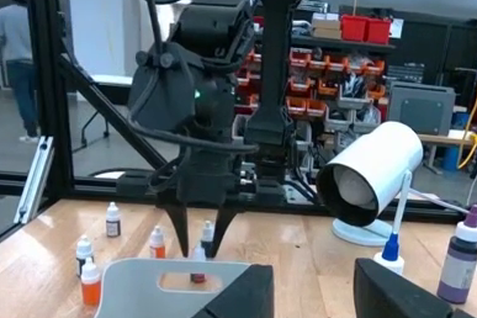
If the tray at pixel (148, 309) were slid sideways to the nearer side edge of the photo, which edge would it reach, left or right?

left

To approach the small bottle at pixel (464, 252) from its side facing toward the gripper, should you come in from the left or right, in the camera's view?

left

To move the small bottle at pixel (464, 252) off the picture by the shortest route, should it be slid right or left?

right

